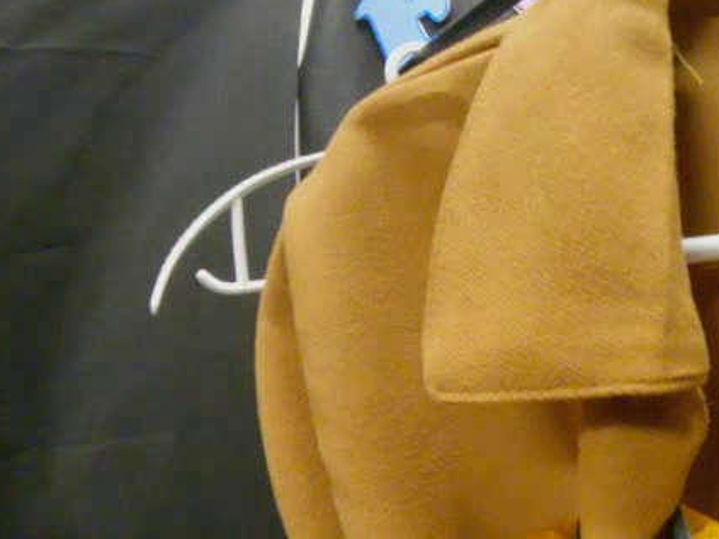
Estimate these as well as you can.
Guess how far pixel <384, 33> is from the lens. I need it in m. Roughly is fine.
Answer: Around 0.97 meters.
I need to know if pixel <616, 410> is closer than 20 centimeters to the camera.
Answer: yes
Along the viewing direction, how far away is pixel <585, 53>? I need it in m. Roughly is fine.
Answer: About 0.10 meters.
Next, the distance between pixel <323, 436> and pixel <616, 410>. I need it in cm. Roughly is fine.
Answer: About 8 centimeters, straight-line.
